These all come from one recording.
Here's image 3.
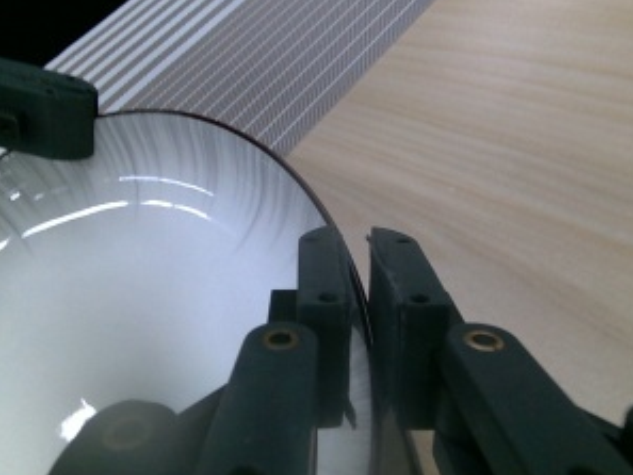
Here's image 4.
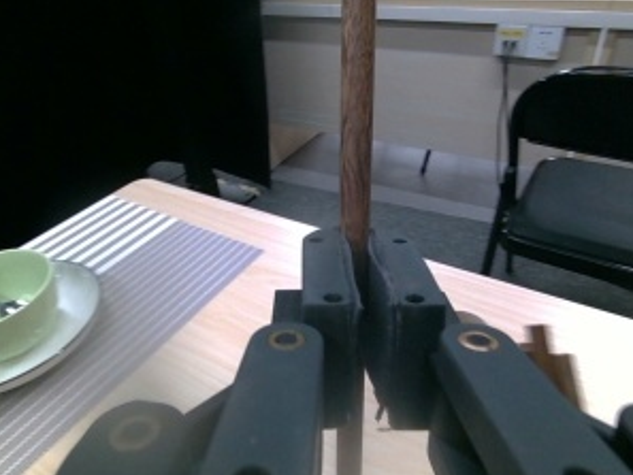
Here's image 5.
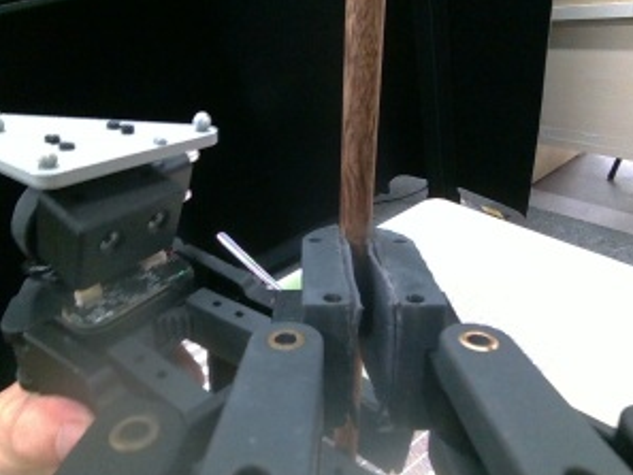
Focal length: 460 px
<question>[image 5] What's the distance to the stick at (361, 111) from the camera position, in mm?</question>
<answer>Looks like 90 mm.</answer>
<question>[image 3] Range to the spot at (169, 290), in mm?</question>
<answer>186 mm from the camera.</answer>
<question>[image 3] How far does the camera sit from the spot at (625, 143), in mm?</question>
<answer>It's 174 mm away.</answer>
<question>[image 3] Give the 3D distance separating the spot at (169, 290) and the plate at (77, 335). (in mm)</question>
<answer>It's about 43 mm.</answer>
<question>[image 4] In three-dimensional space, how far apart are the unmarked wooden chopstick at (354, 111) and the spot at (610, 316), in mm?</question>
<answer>Close to 445 mm.</answer>
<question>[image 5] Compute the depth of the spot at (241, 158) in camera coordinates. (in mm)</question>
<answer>Close to 1368 mm.</answer>
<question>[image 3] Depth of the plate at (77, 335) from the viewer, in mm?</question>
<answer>187 mm or so.</answer>
